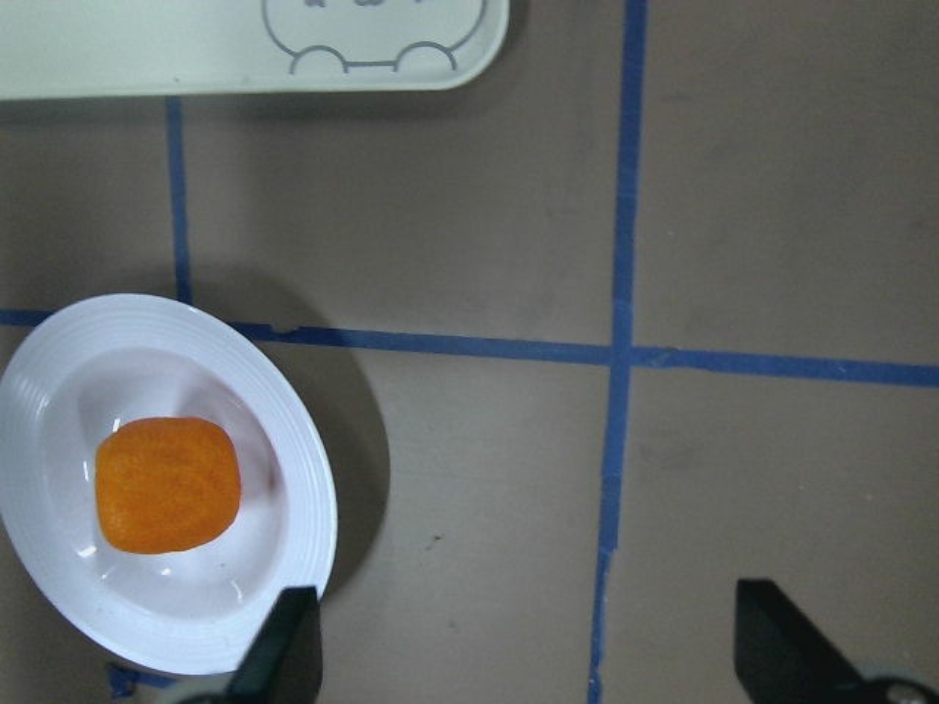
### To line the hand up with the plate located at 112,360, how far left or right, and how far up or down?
left: 21.4 centimetres, up: 3.4 centimetres

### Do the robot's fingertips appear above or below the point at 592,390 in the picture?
below

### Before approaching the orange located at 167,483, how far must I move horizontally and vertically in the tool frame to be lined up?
left: 16.2 centimetres, down: 2.2 centimetres

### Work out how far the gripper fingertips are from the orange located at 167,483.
23.8 centimetres

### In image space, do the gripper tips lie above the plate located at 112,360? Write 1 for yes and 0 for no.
0

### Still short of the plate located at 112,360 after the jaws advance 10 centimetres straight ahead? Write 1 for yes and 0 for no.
1

